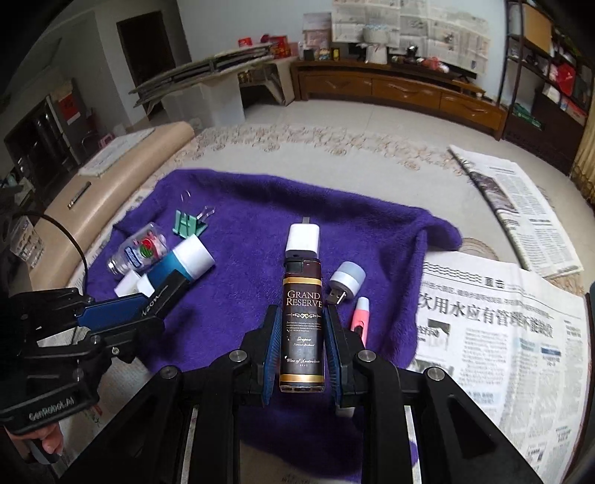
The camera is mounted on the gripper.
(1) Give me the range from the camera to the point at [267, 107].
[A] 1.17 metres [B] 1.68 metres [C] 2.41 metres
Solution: [B] 1.68 metres
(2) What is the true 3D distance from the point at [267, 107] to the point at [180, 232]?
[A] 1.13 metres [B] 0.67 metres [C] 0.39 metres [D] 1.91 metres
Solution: [D] 1.91 metres
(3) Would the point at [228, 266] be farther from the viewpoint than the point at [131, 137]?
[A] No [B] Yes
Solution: [A] No
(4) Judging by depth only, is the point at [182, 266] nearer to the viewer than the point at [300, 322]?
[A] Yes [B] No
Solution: [B] No
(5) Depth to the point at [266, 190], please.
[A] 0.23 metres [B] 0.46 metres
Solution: [A] 0.23 metres
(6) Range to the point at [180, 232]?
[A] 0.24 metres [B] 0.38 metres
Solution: [A] 0.24 metres
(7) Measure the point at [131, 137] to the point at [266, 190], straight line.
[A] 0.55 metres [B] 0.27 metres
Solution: [A] 0.55 metres
